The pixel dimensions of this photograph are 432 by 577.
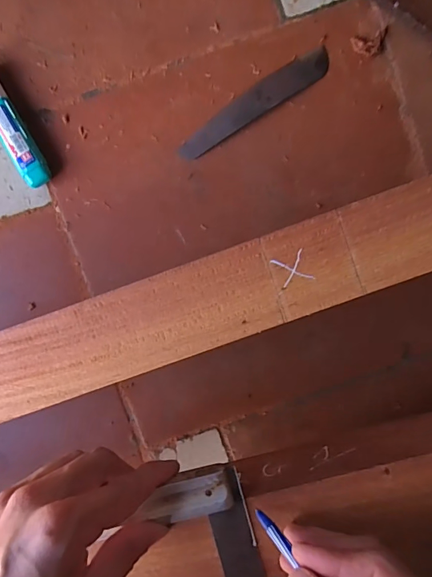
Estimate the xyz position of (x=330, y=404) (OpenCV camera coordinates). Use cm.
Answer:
(10.0, 10.1, 35.8)

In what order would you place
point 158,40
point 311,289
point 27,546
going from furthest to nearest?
point 158,40, point 311,289, point 27,546

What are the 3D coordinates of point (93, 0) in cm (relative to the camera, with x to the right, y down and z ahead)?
(-10.1, -23.7, 34.5)

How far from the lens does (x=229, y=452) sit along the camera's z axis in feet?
1.191

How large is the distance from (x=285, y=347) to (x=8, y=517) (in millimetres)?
235

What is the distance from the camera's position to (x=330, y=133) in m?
0.348

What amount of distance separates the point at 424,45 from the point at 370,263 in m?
0.212

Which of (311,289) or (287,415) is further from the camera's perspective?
(287,415)

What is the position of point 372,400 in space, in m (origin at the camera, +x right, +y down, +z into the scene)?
(0.136, 0.097, 0.357)

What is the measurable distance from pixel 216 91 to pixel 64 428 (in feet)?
1.040

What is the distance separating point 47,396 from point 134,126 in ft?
0.753

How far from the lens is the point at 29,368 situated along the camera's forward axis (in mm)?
254

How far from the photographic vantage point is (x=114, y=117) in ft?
1.154

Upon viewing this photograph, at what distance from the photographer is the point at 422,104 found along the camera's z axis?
34.6 centimetres

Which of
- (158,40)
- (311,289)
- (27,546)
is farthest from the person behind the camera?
(158,40)

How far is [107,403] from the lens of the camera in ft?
1.182

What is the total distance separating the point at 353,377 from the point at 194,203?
0.203m

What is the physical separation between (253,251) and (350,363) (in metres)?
0.165

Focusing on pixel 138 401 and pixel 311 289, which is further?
pixel 138 401

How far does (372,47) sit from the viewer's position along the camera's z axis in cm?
34.1

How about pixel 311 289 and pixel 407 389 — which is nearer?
pixel 311 289

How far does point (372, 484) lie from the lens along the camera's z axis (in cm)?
25.6

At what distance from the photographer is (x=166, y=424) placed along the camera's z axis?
1.196 ft
